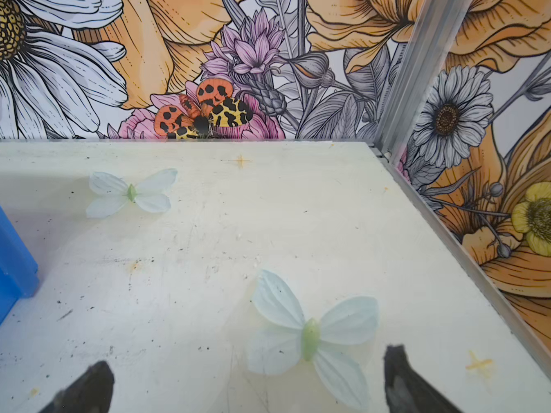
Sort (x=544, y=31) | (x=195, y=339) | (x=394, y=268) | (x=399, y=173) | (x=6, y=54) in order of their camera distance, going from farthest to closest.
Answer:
(x=399, y=173) → (x=6, y=54) → (x=544, y=31) → (x=394, y=268) → (x=195, y=339)

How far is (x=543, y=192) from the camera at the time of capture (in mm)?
295

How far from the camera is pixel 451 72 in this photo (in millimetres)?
398

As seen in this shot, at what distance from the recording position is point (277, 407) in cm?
17.4

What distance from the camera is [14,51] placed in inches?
12.97

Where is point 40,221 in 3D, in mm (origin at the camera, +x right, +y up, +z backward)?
(-241, -15, -258)

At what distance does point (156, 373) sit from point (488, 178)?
1.299 feet

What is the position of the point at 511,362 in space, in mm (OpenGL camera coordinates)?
(177, -111, -222)

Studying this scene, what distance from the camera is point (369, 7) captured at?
391mm

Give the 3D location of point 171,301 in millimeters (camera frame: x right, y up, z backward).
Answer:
(-86, -74, -216)

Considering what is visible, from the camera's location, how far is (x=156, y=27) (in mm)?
349

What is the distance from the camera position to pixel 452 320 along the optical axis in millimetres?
242

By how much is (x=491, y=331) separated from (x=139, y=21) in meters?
0.481

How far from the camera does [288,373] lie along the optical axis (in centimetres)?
19.0

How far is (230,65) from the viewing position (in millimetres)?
395

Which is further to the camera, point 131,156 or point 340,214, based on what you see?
point 131,156

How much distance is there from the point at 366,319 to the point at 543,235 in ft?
0.678

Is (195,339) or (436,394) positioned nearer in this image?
(436,394)

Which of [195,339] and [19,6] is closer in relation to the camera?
[195,339]

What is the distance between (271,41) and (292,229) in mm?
254

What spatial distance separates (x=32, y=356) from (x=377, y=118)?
1.724ft

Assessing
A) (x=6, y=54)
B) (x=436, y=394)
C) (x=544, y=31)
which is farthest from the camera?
(x=6, y=54)
